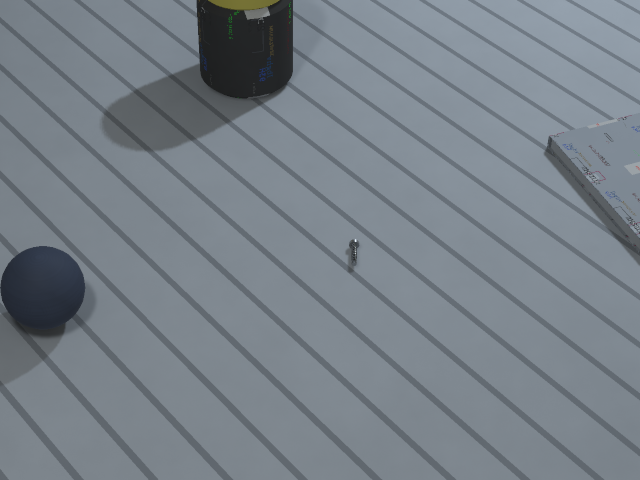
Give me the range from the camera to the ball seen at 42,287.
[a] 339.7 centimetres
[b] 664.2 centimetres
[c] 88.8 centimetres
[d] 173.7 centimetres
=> c
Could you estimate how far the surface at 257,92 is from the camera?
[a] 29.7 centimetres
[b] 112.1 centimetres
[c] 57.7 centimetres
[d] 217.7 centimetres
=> b
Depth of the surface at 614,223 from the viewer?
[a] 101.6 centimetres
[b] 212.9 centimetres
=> a
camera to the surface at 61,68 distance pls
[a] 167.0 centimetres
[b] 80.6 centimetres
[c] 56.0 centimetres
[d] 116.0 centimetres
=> d
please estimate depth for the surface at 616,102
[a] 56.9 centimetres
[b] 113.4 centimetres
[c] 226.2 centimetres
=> b
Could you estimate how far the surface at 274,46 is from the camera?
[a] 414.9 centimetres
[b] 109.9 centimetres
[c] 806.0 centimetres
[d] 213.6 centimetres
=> b
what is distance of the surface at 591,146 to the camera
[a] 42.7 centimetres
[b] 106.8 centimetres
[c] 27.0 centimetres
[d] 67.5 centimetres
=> b
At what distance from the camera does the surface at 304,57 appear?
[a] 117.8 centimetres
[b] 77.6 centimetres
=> a
